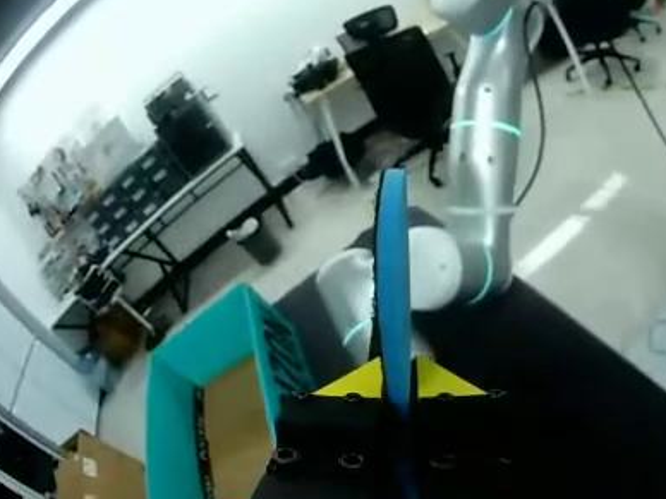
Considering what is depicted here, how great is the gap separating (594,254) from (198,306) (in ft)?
8.647

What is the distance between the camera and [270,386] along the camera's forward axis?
18.26 inches

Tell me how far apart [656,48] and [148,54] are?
4.215 metres

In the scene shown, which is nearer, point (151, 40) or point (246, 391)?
point (246, 391)

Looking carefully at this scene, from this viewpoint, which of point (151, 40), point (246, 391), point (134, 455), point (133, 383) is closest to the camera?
point (246, 391)

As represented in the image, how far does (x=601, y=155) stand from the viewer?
151.5cm

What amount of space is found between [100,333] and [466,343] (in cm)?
308.7

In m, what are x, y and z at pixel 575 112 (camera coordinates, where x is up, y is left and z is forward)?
(0.901, -1.569, 1.865)

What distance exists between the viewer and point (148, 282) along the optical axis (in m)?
3.063

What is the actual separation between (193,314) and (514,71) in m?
2.714

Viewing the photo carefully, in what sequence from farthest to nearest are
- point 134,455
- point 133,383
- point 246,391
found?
point 133,383 → point 134,455 → point 246,391

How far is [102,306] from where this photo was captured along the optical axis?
92.59 inches

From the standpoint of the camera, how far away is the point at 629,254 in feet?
3.600

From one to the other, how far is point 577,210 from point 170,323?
2.939 metres

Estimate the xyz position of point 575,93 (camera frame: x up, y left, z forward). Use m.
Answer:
(1.121, -1.706, 1.993)

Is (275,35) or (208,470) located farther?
(275,35)

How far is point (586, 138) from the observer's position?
1.666 m

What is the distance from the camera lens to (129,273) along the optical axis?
2.962 metres

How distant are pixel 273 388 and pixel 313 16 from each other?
281.0 cm

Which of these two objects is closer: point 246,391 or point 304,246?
point 246,391

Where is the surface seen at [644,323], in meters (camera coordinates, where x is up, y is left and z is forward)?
(-0.292, -1.059, 0.900)

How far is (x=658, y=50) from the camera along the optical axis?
176.7 centimetres

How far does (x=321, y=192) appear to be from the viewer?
9.404 ft
